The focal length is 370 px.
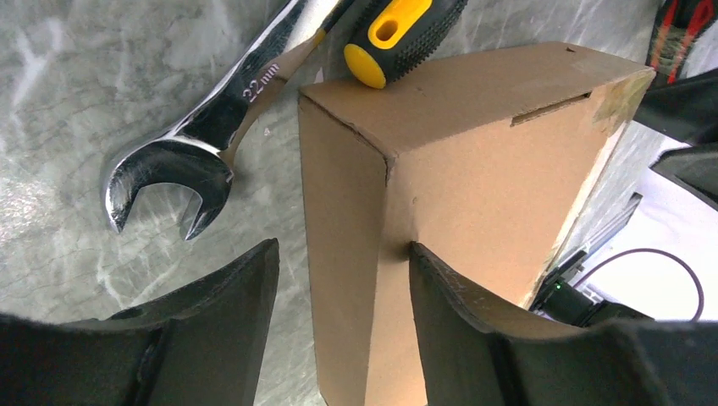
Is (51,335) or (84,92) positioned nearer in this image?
(51,335)

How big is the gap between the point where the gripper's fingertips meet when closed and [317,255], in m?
0.047

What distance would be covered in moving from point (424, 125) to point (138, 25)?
0.308 ft

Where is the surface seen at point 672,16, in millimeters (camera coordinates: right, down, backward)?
(264, -159, -304)

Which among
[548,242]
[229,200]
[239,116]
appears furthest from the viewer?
[548,242]

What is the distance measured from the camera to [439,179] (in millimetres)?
132

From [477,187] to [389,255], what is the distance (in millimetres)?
46

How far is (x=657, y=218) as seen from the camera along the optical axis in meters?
0.700

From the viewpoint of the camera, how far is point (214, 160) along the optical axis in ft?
0.445

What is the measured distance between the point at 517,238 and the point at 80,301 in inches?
8.37

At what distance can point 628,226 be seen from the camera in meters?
0.755

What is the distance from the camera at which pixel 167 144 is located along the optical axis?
0.403 ft

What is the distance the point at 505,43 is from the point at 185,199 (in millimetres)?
193

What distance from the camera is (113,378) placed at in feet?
0.175

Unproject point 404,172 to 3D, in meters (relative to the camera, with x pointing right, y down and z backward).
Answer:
(0.015, -0.011, -0.118)

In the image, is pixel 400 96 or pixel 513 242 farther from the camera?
pixel 513 242

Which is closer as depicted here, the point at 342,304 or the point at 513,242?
the point at 342,304

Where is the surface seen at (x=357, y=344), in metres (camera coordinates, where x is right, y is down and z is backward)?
(0.000, 0.072, -0.189)

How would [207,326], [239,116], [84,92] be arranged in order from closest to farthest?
[207,326], [84,92], [239,116]

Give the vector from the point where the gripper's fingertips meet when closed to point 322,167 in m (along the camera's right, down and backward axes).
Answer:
(-0.009, -0.033, -0.003)

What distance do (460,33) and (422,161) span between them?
104 mm

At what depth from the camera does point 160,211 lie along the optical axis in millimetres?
142

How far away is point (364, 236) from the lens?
5.57 inches

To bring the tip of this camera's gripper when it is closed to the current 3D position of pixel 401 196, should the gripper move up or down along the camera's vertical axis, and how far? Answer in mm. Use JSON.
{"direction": "up", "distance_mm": 20}

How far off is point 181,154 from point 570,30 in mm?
258

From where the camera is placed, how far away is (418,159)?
11.9 cm

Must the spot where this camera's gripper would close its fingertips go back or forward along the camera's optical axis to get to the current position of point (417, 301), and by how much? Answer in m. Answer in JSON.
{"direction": "back", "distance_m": 0.027}
